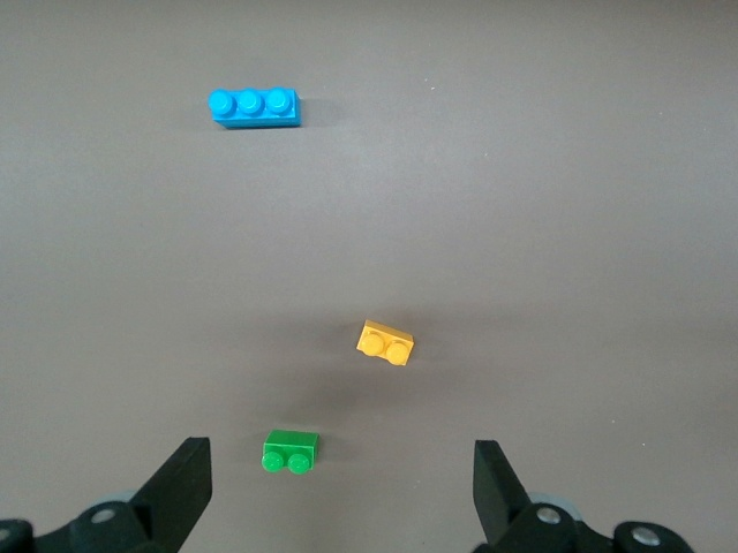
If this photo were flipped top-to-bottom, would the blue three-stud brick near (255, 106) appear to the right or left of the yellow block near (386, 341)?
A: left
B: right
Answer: A
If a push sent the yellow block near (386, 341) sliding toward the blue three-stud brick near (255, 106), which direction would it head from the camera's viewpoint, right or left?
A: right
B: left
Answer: B
